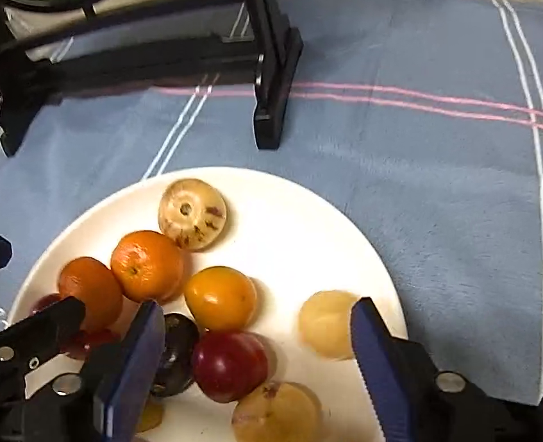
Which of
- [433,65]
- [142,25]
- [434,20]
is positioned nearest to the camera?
[433,65]

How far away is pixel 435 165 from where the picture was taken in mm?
252

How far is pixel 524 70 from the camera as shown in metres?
0.27

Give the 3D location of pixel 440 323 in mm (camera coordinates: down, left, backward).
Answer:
(57, -94, -199)

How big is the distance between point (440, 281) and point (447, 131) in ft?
0.38

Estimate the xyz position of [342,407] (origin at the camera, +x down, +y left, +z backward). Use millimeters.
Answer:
(94, -36, -181)

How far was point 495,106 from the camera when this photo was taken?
260mm

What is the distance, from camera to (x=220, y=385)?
180 mm

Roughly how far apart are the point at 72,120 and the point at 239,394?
1.179 ft

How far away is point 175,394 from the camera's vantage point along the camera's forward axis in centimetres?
20.5

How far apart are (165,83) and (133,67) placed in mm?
41

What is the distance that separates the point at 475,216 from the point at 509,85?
5.26 inches

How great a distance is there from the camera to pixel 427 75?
0.973ft

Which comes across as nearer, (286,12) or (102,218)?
(102,218)

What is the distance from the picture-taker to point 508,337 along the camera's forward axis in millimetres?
181

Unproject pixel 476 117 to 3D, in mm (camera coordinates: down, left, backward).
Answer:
(-76, -155, -261)

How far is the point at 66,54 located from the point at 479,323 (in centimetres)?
61.2

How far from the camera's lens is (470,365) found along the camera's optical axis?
181 millimetres

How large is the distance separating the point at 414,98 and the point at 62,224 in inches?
12.24

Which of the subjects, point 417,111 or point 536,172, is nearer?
point 536,172

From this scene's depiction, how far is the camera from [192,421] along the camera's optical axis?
19.9 cm

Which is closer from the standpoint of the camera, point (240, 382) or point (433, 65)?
point (240, 382)

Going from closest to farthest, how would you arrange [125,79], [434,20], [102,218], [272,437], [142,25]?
[272,437] < [102,218] < [434,20] < [125,79] < [142,25]
